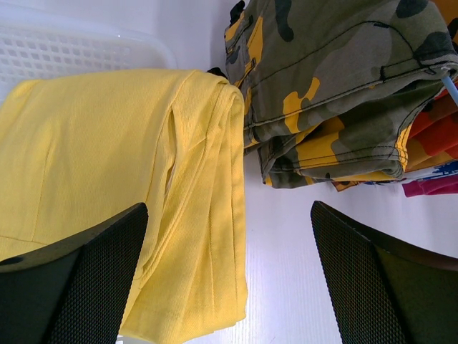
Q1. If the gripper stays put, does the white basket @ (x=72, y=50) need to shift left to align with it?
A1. Nope.

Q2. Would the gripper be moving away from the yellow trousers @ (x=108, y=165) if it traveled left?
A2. Nope.

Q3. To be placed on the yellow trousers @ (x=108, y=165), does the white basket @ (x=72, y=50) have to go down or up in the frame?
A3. Down.

